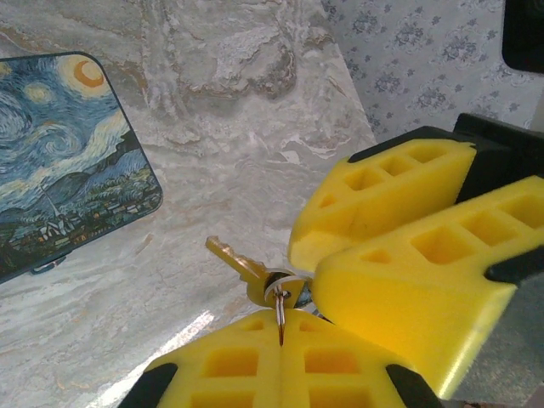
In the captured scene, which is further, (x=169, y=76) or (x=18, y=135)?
(x=169, y=76)

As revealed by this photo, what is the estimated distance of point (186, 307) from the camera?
34.5cm

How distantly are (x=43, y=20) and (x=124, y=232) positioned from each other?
20.3 cm

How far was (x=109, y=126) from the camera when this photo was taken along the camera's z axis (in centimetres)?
24.8

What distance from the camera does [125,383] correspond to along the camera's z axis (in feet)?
0.98

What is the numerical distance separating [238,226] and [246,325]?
322mm

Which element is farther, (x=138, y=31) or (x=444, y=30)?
(x=444, y=30)

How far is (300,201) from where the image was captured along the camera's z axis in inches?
18.67

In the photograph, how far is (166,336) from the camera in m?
0.33

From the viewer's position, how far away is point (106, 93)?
0.25 meters

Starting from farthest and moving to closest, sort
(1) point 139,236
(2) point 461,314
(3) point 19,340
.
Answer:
(1) point 139,236 > (3) point 19,340 > (2) point 461,314

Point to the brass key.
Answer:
(231, 257)

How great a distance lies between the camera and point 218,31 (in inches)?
16.70

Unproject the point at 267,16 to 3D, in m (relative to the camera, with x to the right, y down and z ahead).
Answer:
(-0.004, -0.275, 0.486)

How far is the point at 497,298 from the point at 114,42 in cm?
38.6

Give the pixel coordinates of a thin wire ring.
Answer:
[279, 304]

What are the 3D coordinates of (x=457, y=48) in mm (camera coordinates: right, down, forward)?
(286, -237, 504)

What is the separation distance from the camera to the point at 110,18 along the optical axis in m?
0.34

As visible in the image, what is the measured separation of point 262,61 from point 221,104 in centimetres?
10.6
